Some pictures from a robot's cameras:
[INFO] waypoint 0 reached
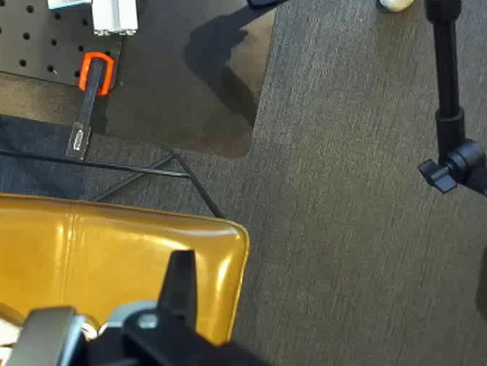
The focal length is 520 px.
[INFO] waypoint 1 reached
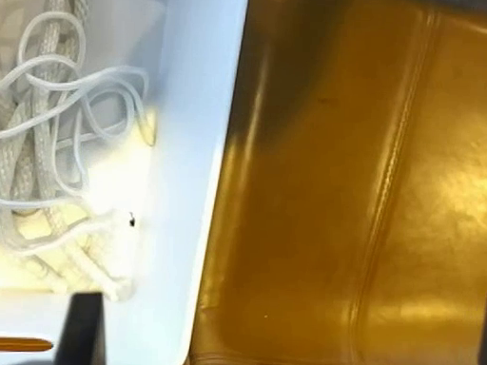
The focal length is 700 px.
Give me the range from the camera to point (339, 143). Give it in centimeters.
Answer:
73.0 cm
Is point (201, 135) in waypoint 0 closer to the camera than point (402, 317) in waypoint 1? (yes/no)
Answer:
yes
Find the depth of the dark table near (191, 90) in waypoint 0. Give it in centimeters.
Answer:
56.8 cm
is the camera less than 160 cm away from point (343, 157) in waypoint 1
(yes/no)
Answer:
yes
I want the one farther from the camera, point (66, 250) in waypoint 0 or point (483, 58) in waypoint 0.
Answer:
point (483, 58) in waypoint 0
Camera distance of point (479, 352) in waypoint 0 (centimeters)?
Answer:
177.0 cm
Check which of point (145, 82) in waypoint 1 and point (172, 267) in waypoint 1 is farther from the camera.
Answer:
point (145, 82) in waypoint 1
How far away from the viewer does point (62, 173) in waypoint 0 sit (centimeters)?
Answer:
132.2 cm
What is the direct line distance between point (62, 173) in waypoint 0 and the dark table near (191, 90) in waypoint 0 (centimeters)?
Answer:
85.7 cm
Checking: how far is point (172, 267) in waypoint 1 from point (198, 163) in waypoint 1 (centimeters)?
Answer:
8.8 cm
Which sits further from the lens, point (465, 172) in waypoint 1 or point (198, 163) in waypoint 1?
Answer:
point (465, 172) in waypoint 1
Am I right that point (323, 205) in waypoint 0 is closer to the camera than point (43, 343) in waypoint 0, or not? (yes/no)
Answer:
no
